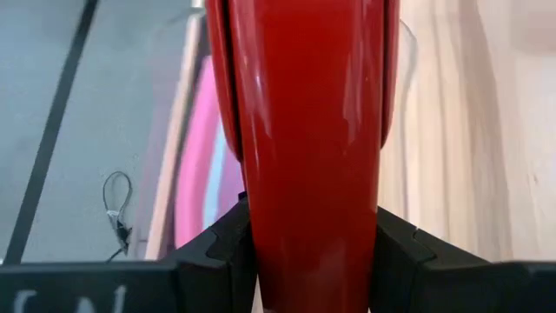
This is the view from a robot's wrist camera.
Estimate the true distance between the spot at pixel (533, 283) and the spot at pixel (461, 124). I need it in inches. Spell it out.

ten inches

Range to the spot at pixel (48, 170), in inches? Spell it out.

forty-seven inches

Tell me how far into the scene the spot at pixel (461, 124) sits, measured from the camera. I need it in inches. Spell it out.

ten inches

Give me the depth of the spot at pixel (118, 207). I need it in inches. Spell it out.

forty-five inches

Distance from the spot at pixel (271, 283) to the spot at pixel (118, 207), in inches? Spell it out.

forty-nine inches

